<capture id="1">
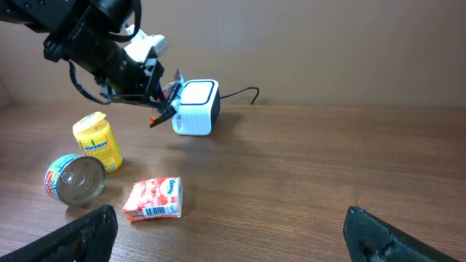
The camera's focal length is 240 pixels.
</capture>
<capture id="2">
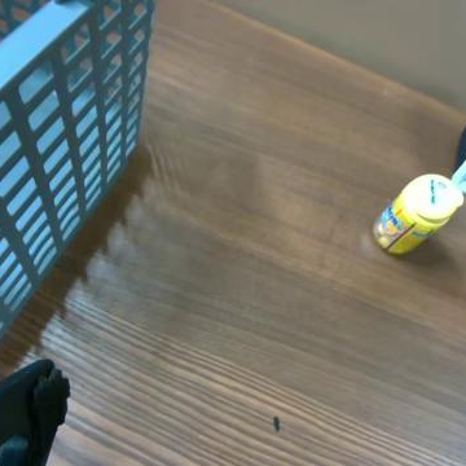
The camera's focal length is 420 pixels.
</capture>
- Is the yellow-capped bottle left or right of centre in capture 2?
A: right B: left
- A
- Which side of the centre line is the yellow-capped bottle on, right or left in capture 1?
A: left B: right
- A
